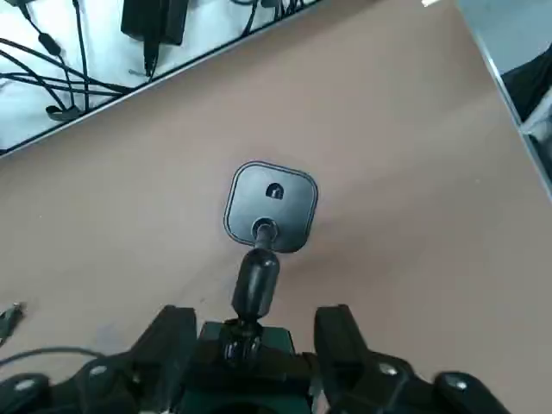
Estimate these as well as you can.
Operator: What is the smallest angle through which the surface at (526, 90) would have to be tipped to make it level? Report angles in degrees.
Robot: Around 15 deg
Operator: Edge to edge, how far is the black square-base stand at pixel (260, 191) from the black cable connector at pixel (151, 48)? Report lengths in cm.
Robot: Around 19.0 cm
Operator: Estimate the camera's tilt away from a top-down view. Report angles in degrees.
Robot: Around 2 deg
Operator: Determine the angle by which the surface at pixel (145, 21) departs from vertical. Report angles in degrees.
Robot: Around 67 deg
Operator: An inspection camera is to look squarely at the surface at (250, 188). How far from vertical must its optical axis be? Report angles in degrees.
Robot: Around 3 deg
